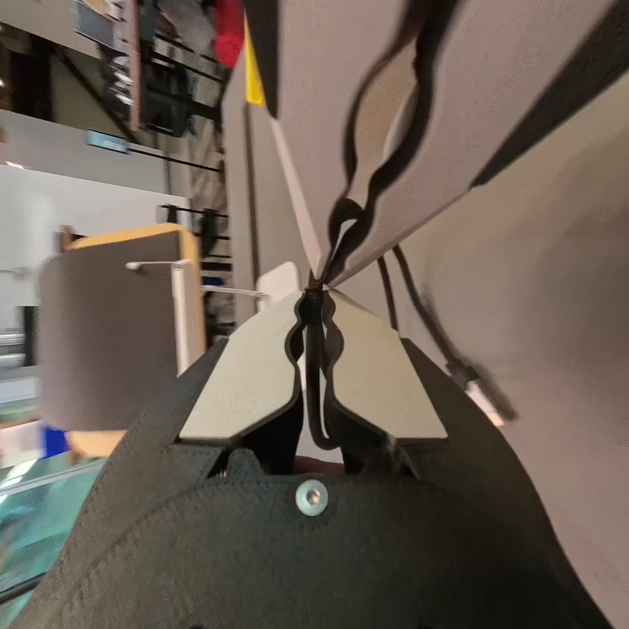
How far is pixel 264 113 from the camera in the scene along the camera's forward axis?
0.520 meters

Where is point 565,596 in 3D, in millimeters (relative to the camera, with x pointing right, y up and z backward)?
(39, -44, -41)

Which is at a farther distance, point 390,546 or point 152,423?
point 152,423

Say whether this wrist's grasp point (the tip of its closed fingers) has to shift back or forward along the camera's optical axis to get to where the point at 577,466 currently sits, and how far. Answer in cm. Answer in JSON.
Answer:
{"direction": "forward", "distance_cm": 2.8}

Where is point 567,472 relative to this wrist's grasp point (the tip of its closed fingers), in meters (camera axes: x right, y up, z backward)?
(0.167, -0.115, -0.032)

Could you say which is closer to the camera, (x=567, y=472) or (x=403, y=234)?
(x=403, y=234)

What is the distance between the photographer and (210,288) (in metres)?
0.416

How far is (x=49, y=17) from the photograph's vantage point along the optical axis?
4708mm

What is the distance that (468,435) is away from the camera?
63 mm

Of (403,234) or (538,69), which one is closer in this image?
(538,69)

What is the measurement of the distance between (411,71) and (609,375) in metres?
0.298

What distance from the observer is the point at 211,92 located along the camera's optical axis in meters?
3.280

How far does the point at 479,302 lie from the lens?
21.4 cm

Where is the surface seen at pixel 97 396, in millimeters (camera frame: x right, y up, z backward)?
(-330, -126, -402)

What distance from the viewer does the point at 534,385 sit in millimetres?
187

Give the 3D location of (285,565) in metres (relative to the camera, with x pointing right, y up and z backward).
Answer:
(-0.005, -0.039, -0.041)

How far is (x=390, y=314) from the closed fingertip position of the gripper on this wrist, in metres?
0.165

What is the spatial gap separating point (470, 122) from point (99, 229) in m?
5.024

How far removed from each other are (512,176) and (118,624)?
0.271 metres

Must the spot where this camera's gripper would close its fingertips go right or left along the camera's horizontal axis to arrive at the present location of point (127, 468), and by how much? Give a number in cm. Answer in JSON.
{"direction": "left", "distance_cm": 4.1}

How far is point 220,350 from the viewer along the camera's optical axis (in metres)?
0.089

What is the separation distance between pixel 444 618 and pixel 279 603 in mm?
23

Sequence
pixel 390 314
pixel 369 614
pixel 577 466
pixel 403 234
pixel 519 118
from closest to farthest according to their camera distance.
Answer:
pixel 369 614, pixel 519 118, pixel 403 234, pixel 577 466, pixel 390 314

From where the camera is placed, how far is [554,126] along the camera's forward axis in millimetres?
62

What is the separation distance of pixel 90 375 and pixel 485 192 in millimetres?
556

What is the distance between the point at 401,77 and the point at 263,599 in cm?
36.8

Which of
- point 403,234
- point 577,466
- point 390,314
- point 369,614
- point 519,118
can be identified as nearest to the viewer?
point 369,614
